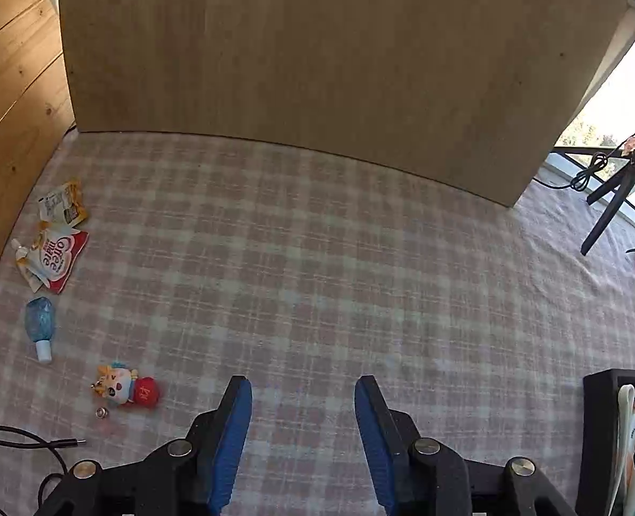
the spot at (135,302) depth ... 0.213 metres
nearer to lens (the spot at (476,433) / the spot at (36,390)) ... the spot at (36,390)
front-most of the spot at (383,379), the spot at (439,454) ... the spot at (439,454)
